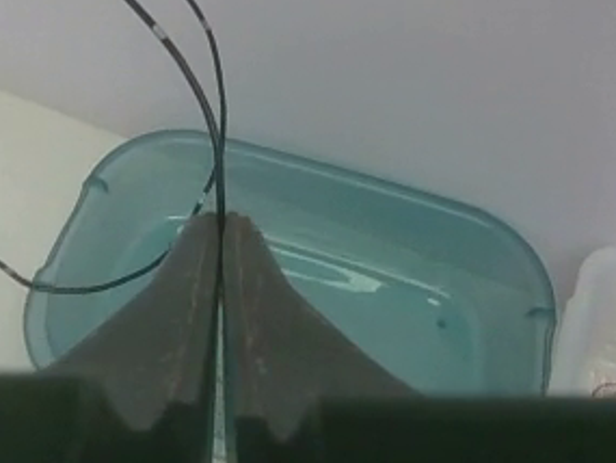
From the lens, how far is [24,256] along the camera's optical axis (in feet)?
2.337

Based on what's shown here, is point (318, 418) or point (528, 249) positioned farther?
point (528, 249)

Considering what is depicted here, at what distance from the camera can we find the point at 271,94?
2.231ft

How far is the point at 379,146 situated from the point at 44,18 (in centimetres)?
31.0

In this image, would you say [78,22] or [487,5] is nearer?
[487,5]

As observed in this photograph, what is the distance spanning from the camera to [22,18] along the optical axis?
714mm

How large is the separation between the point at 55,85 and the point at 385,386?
75.1 cm

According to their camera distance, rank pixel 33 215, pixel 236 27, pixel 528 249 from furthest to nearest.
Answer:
pixel 33 215 → pixel 528 249 → pixel 236 27

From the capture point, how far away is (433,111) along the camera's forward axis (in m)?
0.635

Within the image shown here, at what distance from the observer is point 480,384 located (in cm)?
70.0

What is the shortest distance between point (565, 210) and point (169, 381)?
63.0 centimetres

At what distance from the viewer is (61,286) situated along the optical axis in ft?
2.041

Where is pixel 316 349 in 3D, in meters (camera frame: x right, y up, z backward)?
(0.001, -0.012, -0.090)

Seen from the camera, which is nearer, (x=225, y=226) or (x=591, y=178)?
(x=225, y=226)

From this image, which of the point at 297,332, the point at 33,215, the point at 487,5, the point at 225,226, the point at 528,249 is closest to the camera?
the point at 297,332

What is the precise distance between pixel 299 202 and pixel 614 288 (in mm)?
255

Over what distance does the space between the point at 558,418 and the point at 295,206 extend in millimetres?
696

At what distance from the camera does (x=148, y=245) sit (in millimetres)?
730

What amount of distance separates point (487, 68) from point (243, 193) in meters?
0.245

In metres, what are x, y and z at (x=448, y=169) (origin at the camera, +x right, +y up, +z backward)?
(0.111, 0.052, -0.679)

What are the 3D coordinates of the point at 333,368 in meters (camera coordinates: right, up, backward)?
(0.002, -0.013, -0.084)

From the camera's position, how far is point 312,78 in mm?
651

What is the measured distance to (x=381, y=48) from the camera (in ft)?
1.982
